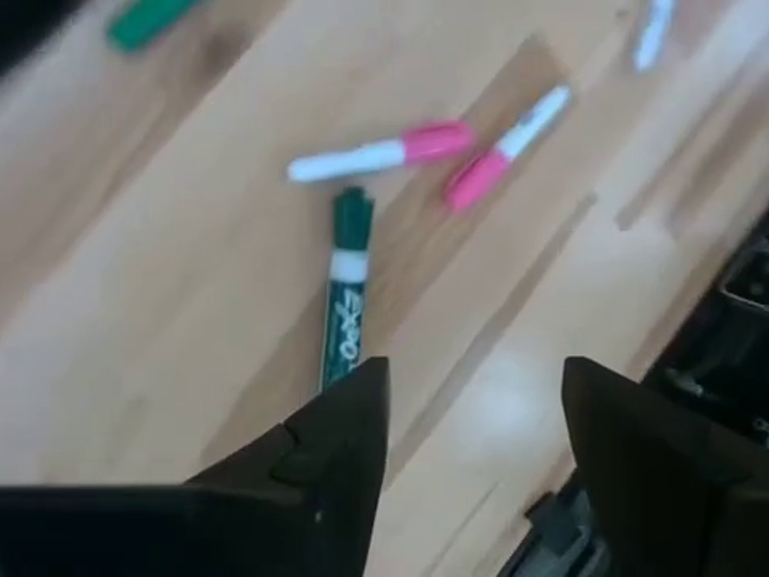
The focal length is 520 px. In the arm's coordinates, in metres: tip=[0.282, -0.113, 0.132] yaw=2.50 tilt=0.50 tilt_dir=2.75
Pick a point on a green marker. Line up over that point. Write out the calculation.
Green marker: pixel (345, 313)
Spot straight below the gripper: (309, 271)
Gap right in the picture ~ 0.012 m
Gap up in the picture ~ -0.018 m
Picture right, in the arm's axes = (cos(yaw), sin(yaw)) = (cos(2.50), sin(2.50)) = (-0.801, 0.598)
Picture up, in the arm's axes = (-sin(yaw), cos(yaw)) = (-0.598, -0.801)
Move = gap right * picture right + gap up * picture up = 0.012 * (-0.801, 0.598) + (-0.018) * (-0.598, -0.801) = (0.001, 0.022) m
New position = tip + move = (0.282, -0.113) + (0.001, 0.022) = (0.283, -0.091) m
Length of the move = sqrt(0.001**2 + 0.022**2) = 0.022 m
Lined up to begin with (within 0.02 m)? 0.022 >= 0.02, so no
